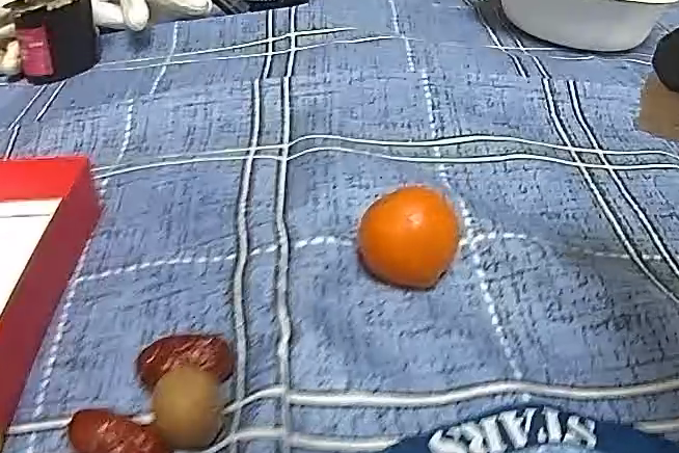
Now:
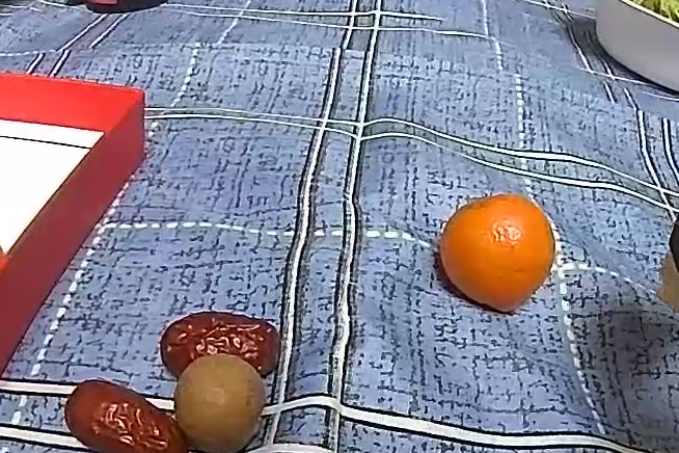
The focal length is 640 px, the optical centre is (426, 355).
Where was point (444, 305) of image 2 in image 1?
[370, 293]
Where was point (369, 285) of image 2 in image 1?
[302, 287]
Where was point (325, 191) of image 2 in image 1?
[257, 213]
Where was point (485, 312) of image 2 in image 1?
[407, 292]
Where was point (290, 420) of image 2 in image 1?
[247, 412]
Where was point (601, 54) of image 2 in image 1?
[510, 28]
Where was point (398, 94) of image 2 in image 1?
[315, 110]
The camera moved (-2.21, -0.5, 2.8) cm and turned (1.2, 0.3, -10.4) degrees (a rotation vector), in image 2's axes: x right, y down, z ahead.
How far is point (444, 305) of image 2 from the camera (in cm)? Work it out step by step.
Same point in image 1: (370, 293)
Lens distortion: small
Corrected for the turn = (370, 293) rotated by (-1.2, -0.3, 10.4) degrees = (378, 297)
Shift in x = 378 - 444 = -66 px
Pixels from centre = 378 - 426 = -48 px
Depth = (focal length * move right - pixels from centre * move ahead) / shift = (640 * (-2.21) - (-48) * 2.8) / (-66) = (-1414.4 - (-134.4)) / (-66) = -1280 / (-66) = 19.4 cm
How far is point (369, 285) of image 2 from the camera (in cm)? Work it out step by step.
Same point in image 1: (302, 287)
Lens distortion: small
Corrected for the turn = (302, 287) rotated by (-1.2, -0.3, 10.4) degrees = (312, 279)
Shift in x = 312 - 369 = -57 px
Pixels from centre = 312 - 426 = -114 px
Depth = (focal length * move right - pixels from centre * move ahead) / shift = (640 * (-2.21) - (-114) * 2.8) / (-57) = (-1414.4 - (-319.2)) / (-57) = -1095.2 / (-57) = 19.2 cm
